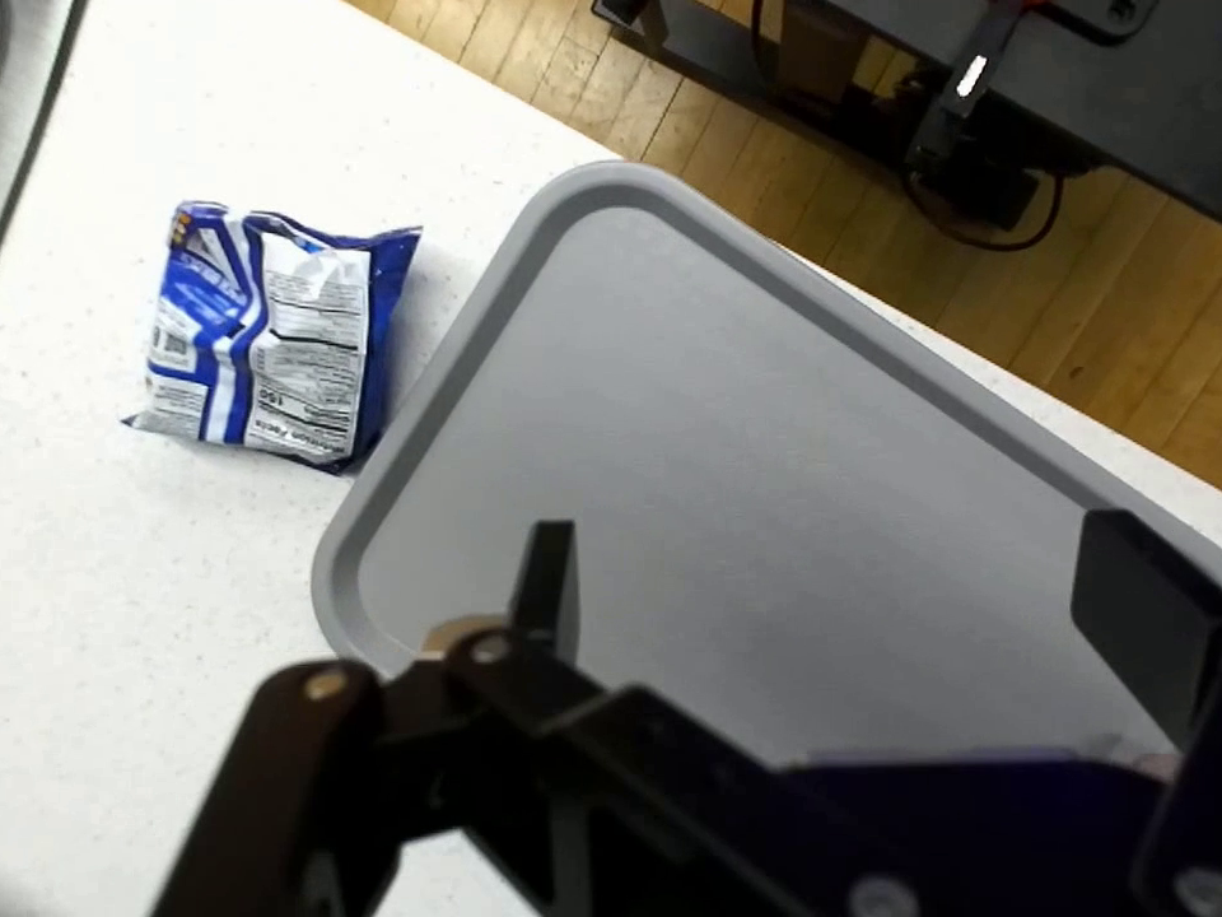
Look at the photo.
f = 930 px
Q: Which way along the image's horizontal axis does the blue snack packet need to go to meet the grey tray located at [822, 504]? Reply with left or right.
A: right
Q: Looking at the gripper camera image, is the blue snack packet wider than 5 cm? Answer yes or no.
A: yes
